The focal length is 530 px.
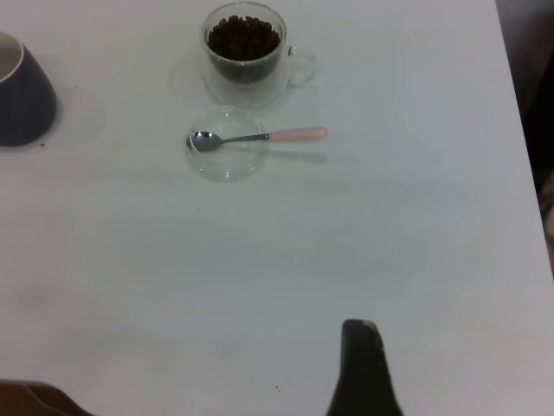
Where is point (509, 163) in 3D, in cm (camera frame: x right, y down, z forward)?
(24.5, -5.2, 55.0)

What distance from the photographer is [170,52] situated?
0.612 m

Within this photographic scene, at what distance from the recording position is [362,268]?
494mm

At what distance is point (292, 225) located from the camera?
0.514m

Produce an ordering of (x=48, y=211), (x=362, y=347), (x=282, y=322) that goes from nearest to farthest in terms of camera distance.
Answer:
(x=362, y=347)
(x=282, y=322)
(x=48, y=211)

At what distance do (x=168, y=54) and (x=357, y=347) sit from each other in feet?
1.847

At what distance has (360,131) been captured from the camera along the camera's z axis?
1.858 feet

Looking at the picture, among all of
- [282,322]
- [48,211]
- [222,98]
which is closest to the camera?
[282,322]

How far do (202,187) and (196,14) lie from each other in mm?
242

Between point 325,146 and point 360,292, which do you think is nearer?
point 360,292

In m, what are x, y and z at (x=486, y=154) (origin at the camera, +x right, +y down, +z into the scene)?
(0.223, -0.061, 0.555)

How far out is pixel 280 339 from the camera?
0.463 m

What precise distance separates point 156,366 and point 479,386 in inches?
10.78

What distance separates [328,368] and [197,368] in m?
0.111

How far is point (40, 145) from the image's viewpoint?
0.550 metres

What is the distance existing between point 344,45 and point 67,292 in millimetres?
407

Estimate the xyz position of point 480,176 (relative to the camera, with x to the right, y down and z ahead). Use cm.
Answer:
(21.3, -3.8, 54.3)

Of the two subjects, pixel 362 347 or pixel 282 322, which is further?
pixel 282 322

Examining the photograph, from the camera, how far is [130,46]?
2.019 feet

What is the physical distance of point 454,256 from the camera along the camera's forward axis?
50.2cm

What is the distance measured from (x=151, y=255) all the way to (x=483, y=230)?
319mm

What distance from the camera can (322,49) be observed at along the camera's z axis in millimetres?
618

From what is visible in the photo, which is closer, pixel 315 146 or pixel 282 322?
pixel 282 322
